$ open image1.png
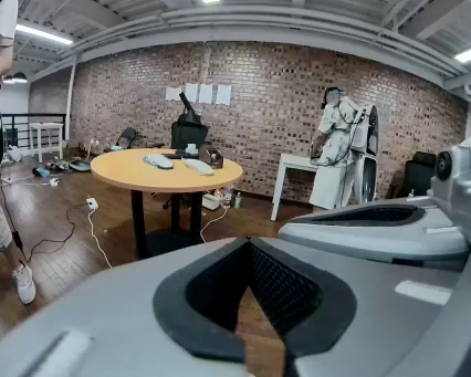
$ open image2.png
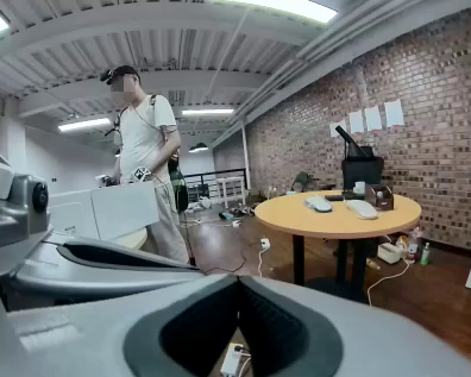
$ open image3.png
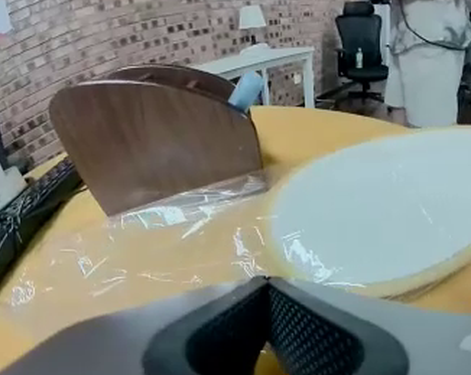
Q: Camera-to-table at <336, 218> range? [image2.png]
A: Somewhere near 76 cm.
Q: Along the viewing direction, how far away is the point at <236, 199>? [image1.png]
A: That's 224 cm.
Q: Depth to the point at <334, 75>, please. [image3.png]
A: Maybe 248 cm.
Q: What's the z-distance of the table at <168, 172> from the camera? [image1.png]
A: The depth is 88 cm.
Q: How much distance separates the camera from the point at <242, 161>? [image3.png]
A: 17 cm, roughly.
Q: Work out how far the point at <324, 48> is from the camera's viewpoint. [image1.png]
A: Estimated at 164 cm.
